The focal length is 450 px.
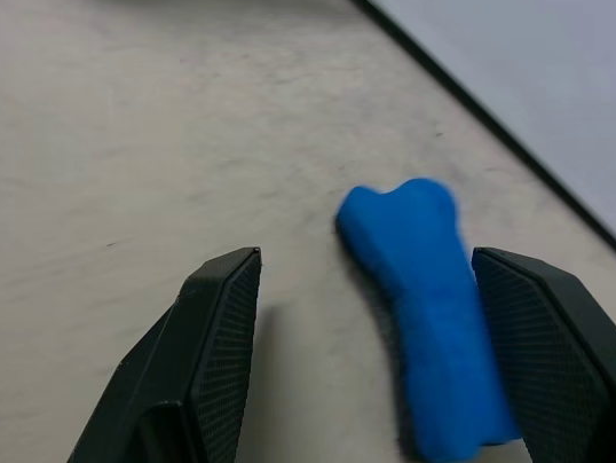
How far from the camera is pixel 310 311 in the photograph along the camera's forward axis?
0.122 meters

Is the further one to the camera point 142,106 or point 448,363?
point 142,106

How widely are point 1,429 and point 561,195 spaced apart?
197mm

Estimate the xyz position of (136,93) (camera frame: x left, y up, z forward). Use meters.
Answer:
(0.056, 0.045, 0.147)

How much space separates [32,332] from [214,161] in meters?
0.068

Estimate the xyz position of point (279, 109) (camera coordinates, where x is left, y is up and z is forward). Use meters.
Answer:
(0.010, 0.045, 0.164)

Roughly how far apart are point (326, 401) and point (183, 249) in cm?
5.3

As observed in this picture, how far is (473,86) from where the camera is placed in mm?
191

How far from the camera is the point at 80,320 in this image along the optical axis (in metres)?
0.104

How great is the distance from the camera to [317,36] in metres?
0.196

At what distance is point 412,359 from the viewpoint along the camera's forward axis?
0.109m

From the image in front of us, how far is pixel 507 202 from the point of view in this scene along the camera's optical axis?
0.561 ft

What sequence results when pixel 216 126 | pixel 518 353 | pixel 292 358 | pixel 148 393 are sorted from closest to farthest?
1. pixel 148 393
2. pixel 518 353
3. pixel 292 358
4. pixel 216 126

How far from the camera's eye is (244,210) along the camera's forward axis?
0.439 ft

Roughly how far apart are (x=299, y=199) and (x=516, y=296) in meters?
0.075

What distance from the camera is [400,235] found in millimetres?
123

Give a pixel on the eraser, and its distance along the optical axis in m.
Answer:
(428, 313), 0.109 m

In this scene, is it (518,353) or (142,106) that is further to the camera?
(142,106)
